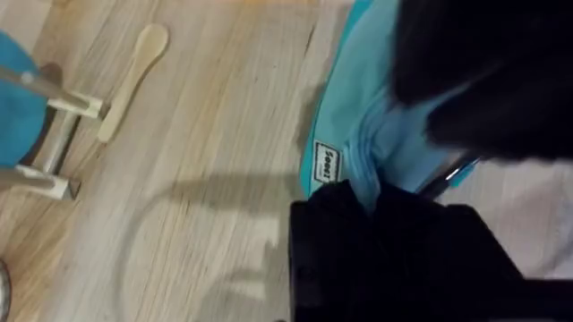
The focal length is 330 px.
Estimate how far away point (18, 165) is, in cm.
25.3
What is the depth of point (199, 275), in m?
0.252
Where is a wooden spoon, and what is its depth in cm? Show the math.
Location: (132, 80)
Edge pixels: (102, 143), (161, 24)
Size in the image = sqrt((161 - 102)**2 + (143 - 24)**2) = 133 px
True size ~ 11.3 cm
Depth = focal length * true size / size in the image = 330 * 11.3 / 133 = 28.0 cm
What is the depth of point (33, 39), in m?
0.285
